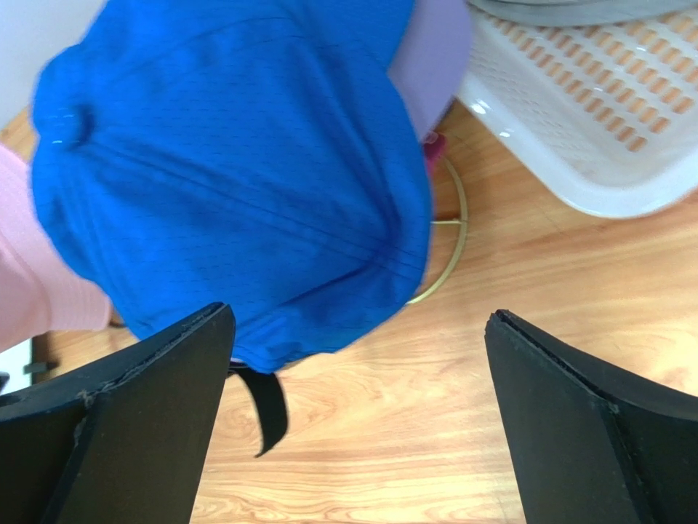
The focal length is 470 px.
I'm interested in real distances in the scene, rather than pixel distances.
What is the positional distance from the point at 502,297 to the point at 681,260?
0.111m

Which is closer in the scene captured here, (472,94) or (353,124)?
(353,124)

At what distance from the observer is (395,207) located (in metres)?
0.205

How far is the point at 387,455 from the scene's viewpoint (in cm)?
38.6

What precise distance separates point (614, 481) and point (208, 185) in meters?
0.178

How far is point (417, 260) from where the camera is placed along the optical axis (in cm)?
20.2

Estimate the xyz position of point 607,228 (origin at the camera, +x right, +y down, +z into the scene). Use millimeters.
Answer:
(169, -22, 301)

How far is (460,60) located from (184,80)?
129 millimetres

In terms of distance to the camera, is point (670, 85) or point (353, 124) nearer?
point (353, 124)

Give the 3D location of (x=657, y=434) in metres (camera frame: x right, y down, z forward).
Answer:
(0.041, 0.023, 0.060)

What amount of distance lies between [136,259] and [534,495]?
178 millimetres

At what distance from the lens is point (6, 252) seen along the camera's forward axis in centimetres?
43.8

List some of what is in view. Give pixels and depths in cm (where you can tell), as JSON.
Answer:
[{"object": "basket", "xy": [642, 119], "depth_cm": 28.8}, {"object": "black strap", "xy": [265, 404]}, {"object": "blue cap", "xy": [226, 175], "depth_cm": 20.0}]

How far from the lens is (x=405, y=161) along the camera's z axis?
0.666 feet

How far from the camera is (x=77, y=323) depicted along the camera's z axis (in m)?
0.521

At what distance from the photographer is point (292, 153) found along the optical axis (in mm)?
199

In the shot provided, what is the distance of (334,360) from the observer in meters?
0.417

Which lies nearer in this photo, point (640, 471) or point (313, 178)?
point (640, 471)
